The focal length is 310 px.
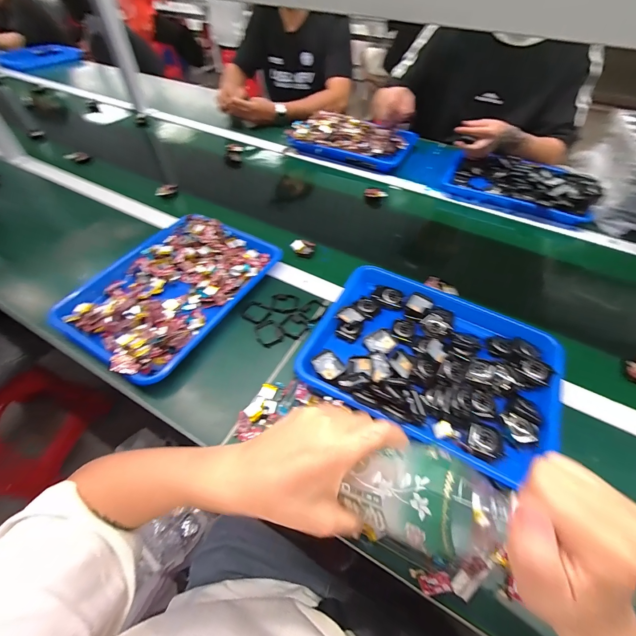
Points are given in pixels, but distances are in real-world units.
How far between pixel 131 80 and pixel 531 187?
1.36 metres

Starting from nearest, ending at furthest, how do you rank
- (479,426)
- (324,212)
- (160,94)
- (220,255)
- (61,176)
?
(479,426)
(220,255)
(61,176)
(160,94)
(324,212)

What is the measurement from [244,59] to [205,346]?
1339 mm

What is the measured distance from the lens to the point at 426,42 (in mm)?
893

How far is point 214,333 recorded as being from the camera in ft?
1.61

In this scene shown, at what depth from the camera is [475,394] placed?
1.333ft

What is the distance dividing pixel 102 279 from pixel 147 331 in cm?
17.1

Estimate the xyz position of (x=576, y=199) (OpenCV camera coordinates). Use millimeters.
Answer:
(568, -260, 685)

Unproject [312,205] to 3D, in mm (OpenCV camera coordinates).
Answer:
(-33, -619, 1710)

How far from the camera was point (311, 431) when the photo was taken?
234mm

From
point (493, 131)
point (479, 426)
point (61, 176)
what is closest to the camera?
point (479, 426)

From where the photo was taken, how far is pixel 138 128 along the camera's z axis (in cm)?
116.1

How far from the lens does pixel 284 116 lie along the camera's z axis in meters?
1.00

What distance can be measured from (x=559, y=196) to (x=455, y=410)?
598mm

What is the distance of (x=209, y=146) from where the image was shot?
1405 millimetres

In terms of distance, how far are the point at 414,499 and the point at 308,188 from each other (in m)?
1.62

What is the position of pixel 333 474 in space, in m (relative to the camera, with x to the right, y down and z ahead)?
(0.011, 0.112, 0.220)

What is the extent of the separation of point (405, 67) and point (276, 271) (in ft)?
2.79

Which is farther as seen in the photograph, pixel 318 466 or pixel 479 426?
pixel 479 426

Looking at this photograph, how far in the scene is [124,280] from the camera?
1.871 ft

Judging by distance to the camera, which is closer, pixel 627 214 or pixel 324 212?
pixel 627 214

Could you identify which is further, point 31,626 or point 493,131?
point 493,131

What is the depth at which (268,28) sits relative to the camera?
3.761 ft
